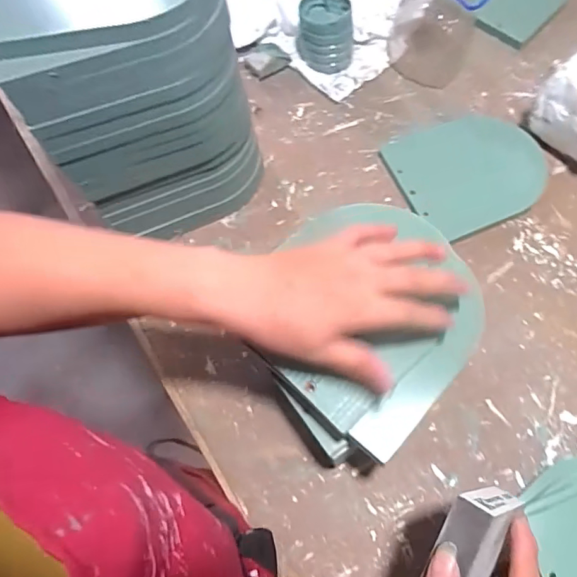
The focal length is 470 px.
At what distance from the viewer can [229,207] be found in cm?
55.4

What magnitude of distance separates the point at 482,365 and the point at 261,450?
0.231 m

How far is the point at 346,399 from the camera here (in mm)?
330

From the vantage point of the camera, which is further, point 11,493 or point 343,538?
point 343,538

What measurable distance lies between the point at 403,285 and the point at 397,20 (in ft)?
1.612

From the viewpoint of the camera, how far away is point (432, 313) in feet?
1.009

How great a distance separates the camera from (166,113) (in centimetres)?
42.7

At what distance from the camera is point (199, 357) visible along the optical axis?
1.594ft

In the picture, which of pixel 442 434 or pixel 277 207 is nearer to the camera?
pixel 442 434

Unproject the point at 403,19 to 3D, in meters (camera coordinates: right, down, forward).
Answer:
(0.160, -0.349, 0.643)

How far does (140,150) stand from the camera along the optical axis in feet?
1.482

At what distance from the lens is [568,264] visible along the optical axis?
0.473 meters

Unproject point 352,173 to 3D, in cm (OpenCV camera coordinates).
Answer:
(8.2, -13.2, 57.0)

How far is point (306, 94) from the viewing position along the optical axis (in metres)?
0.636

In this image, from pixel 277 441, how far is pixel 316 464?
0.043m

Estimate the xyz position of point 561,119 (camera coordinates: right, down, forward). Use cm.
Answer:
(30.2, -18.5, 48.9)

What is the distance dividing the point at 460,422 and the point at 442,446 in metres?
0.030

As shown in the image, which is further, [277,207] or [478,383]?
[277,207]

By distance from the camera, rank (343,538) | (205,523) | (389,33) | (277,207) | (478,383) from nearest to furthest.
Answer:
(205,523), (343,538), (478,383), (277,207), (389,33)

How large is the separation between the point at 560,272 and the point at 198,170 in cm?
39.2

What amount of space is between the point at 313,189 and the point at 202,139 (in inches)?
5.87

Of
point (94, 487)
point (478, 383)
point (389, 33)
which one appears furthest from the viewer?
point (389, 33)

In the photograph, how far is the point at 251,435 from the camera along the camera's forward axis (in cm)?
44.0
